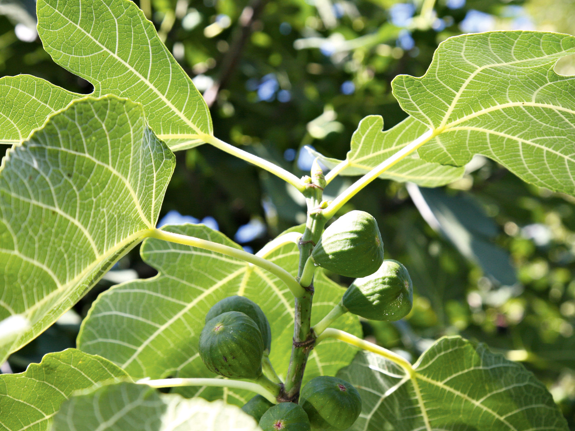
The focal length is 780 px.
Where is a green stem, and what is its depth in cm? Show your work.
Location: (307, 297)
Edges: (293, 400), (316, 166)
Span in the image = √((316 − 293)² + (400 − 166)²) = 235 px
Actual span ≈ 11.8 cm
Distance from the camera = focal length × actual span / span in the image = 780 × 11.8 / 235 = 39.2 cm
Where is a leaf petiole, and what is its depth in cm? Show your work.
Location: (232, 253)
Edges: (154, 228), (304, 289)
Span in the image = √((304 − 154)² + (289 − 228)²) = 162 px
Actual span ≈ 7.9 cm
Distance from the camera = focal length × actual span / span in the image = 780 × 7.9 / 162 = 38.0 cm
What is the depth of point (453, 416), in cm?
44.9
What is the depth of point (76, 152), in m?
0.32
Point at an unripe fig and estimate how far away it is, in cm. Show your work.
Location: (351, 245)
Edges: (317, 264), (379, 229)
Span in the image = √((379 − 317)² + (264 − 229)²) = 71 px
Actual span ≈ 3.3 cm
Distance from the camera = focal length × actual span / span in the image = 780 × 3.3 / 71 = 36.3 cm
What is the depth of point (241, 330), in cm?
36.7
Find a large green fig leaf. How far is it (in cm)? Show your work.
Location: (184, 304)
Edges: (85, 318), (353, 316)
Span in the image = √((353 − 85)² + (318 − 316)²) = 268 px
Actual span ≈ 15.8 cm
Distance from the camera = focal length × actual span / span in the image = 780 × 15.8 / 268 = 46.0 cm
